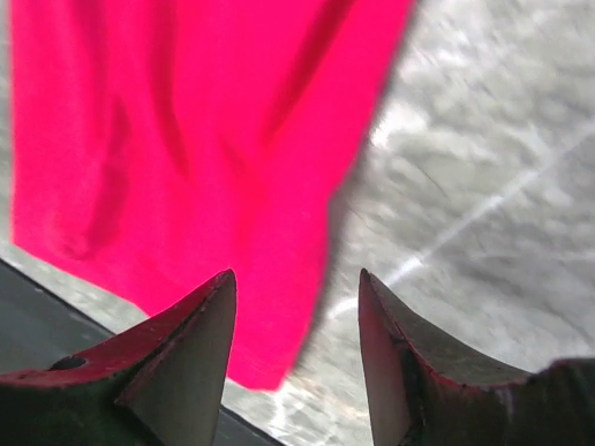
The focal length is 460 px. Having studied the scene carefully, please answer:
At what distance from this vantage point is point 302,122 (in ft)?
0.60

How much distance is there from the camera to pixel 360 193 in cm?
19.2

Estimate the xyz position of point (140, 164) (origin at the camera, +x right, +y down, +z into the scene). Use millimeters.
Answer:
(-77, -29, 225)

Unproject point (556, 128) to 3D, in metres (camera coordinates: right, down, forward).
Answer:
(0.089, -0.033, 0.153)

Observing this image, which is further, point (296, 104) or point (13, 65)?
point (13, 65)

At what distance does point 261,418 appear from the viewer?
27.3 cm

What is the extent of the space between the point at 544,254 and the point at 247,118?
12.8cm

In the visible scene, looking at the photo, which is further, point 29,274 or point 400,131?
point 29,274

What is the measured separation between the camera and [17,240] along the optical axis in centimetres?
28.1

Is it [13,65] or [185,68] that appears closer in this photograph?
[185,68]

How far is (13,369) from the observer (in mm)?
366

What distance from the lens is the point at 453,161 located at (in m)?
0.17

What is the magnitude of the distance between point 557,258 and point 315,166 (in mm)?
100

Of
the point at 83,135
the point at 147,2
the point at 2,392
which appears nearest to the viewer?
the point at 2,392

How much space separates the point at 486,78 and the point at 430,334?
0.10 metres

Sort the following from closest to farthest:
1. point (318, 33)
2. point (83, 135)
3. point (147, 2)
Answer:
point (318, 33) < point (147, 2) < point (83, 135)

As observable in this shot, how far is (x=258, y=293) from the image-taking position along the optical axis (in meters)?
0.22

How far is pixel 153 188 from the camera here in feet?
0.73

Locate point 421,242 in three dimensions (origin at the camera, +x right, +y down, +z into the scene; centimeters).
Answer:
(5.2, 0.8, 18.9)

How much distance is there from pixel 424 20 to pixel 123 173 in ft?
0.52

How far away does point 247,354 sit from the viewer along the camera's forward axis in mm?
237

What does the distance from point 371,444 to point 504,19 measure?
21.3cm

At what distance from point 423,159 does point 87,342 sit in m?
0.26
